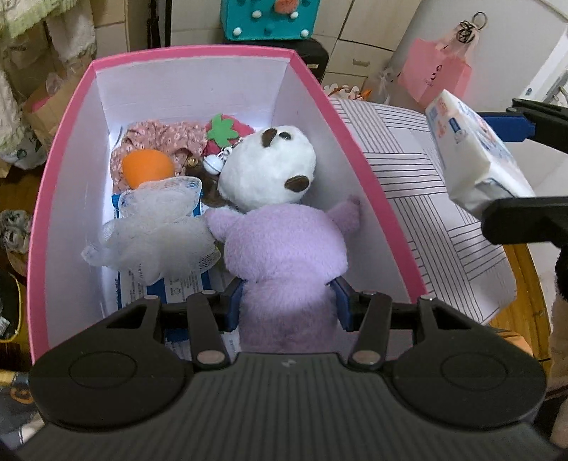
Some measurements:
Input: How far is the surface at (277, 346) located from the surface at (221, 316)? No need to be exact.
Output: Roughly 34 mm.
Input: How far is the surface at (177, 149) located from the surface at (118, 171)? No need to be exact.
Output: Roughly 59 mm.
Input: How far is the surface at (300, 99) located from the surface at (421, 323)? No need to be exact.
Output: Roughly 215 mm.
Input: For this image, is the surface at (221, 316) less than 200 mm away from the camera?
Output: Yes
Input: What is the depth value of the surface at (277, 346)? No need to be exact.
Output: Approximately 115 mm.
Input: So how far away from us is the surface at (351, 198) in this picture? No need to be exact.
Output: 183 mm or so.
